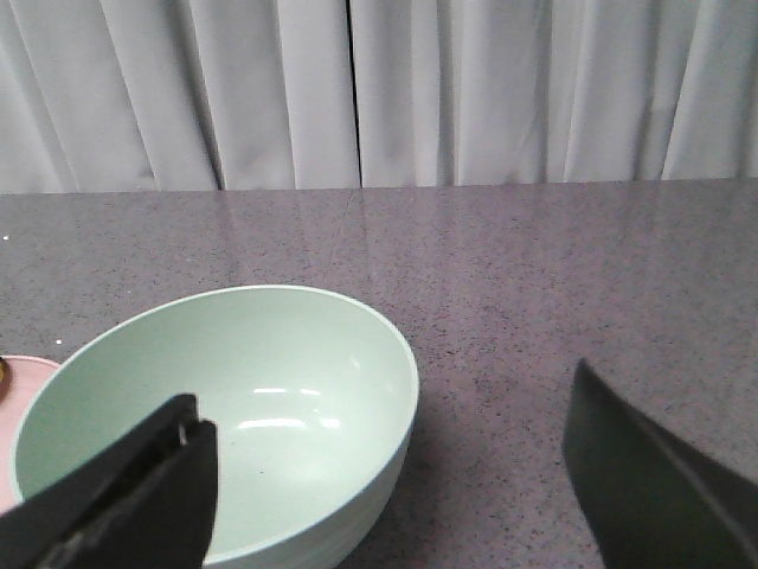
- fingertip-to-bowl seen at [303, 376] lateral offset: Left: 2.1 in
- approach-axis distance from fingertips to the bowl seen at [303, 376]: 9.8 in
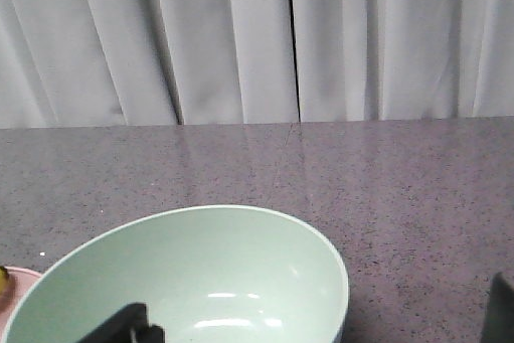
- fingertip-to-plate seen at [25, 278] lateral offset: Left: 10.0 in
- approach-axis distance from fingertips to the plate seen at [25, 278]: 11.3 in
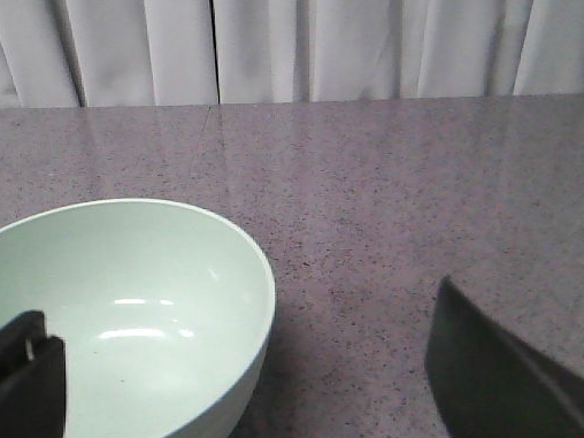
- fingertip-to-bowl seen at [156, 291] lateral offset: Left: 2.2 in
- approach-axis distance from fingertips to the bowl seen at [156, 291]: 9.8 in
